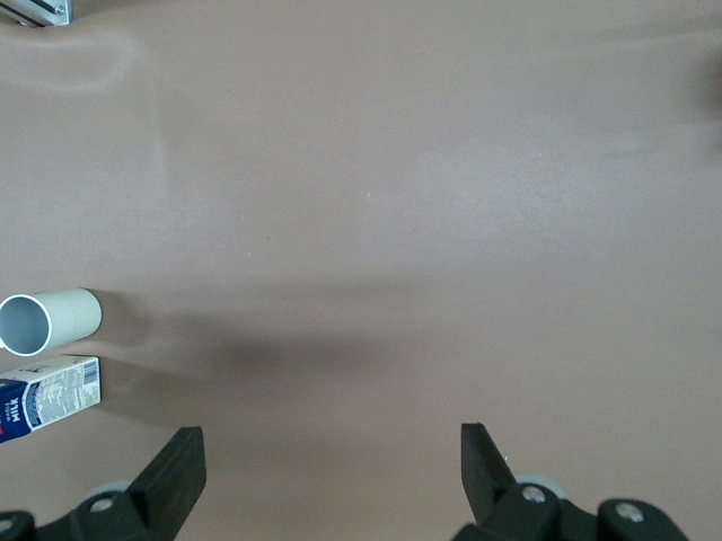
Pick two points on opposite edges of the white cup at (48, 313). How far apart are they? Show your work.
Physical span ≈ 7.2 cm
Edge pixels: (47, 292), (52, 346)
Span in pixels = √((52 − 47)² + (346 − 292)²) = 54 px
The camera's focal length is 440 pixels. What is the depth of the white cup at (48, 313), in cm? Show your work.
Depth = focal length × physical span ÷ span in pixels = 440 × 7.2 ÷ 54 = 58.7 cm
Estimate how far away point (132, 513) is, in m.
0.101
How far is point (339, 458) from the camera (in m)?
0.615
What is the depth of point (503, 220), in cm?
54.8
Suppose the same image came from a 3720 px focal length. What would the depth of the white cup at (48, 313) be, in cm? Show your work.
Depth = focal length × physical span ÷ span in pixels = 3720 × 7.2 ÷ 54 = 496.0 cm
